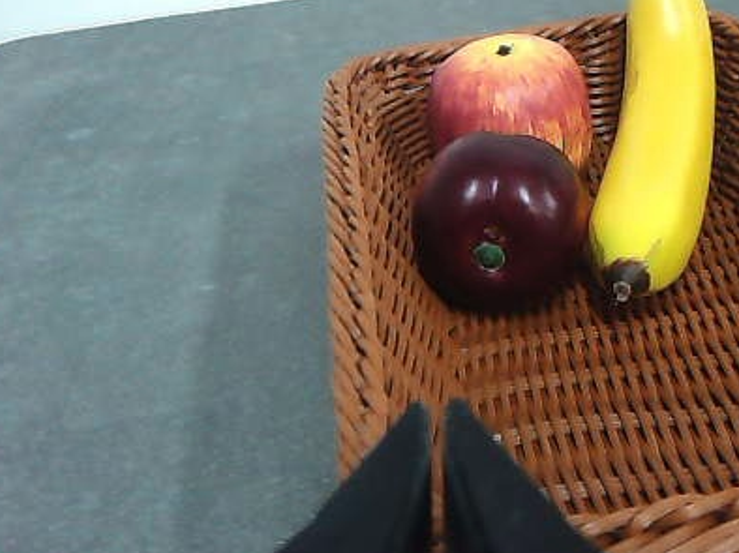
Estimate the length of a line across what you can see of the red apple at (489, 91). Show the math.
Actual size ≈ 6.7 cm
Edges: (430, 84), (590, 104)
Size in pixels = √((590 − 430)² + (104 − 84)²) = 161 px
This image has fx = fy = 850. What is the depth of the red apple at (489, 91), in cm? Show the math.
Distance = focal length × actual size / size in pixels = 850 × 6.7 / 161 = 35.4 cm
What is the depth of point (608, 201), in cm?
30.4
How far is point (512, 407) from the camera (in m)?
0.281
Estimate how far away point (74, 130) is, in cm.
52.6
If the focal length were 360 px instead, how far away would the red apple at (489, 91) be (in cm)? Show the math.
Distance = focal length × actual size / size in pixels = 360 × 6.7 / 161 = 15.0 cm
